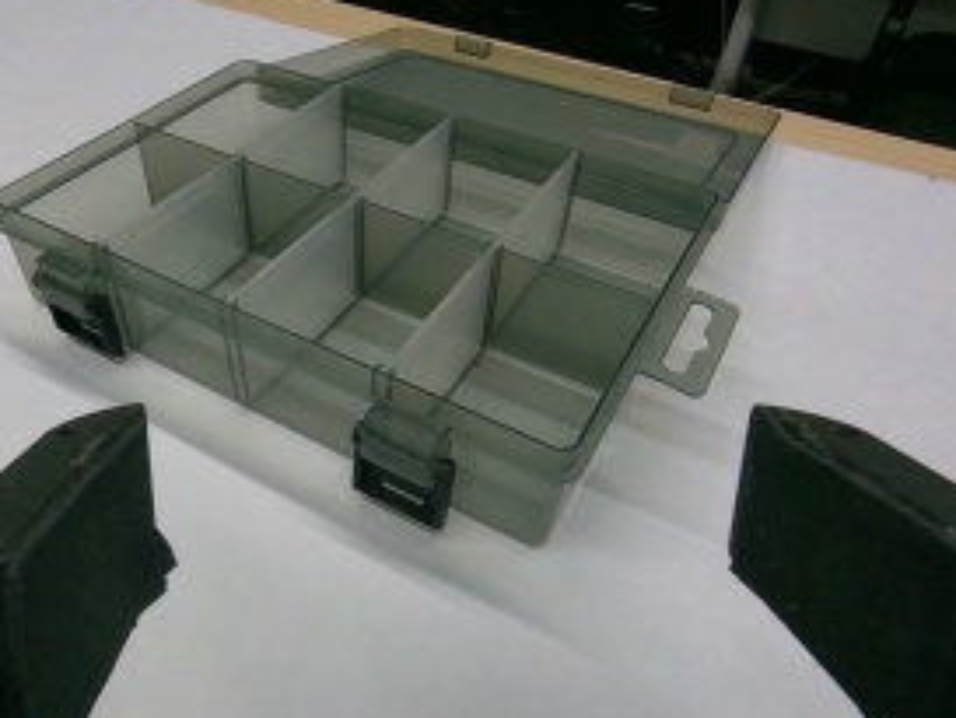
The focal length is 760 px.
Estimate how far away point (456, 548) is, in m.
0.20
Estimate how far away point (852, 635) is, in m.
0.08
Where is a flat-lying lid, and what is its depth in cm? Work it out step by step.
Location: (674, 131)
Edges: (362, 38), (755, 157)
Span in pixels = √((755 − 362)² + (157 − 38)²) = 411 px
Physical span ≈ 20.8 cm
Depth = focal length × physical span / span in pixels = 760 × 20.8 / 411 = 38.5 cm
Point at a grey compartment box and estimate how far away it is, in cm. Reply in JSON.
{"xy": [386, 232], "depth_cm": 24.1}
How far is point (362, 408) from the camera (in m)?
0.20
